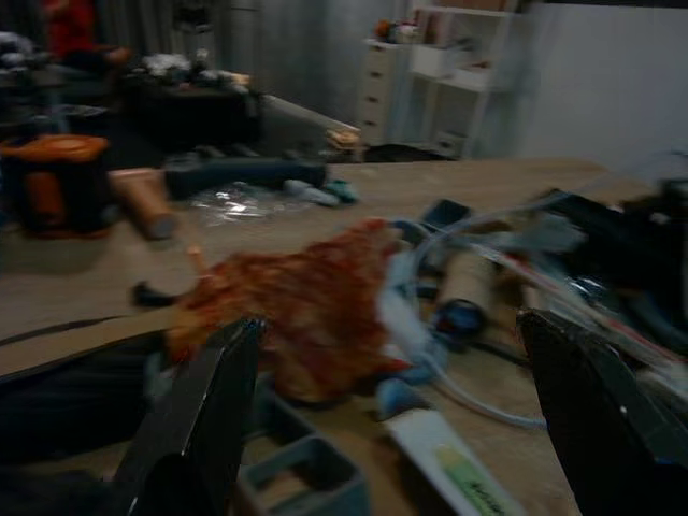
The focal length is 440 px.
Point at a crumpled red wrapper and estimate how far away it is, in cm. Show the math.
Position in the image: (302, 312)
Edges: (272, 254), (309, 402)
Apparent size = √((309 - 272)² + (402 - 254)²) = 153 px
Physical size ≈ 10.2 cm
Distance = focal length × physical size / apparent size = 440 × 10.2 / 153 = 29.3 cm
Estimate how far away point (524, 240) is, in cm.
37.2
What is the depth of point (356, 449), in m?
0.24
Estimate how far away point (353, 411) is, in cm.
26.9
